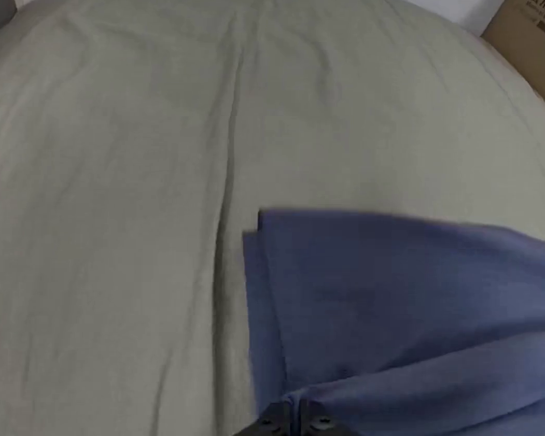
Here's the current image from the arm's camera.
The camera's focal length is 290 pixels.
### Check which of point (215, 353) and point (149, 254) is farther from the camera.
point (149, 254)

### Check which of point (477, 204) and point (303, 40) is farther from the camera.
point (303, 40)

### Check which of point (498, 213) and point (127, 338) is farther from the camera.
point (498, 213)

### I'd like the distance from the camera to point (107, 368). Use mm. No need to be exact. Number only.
120

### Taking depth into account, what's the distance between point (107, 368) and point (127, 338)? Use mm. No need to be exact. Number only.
20

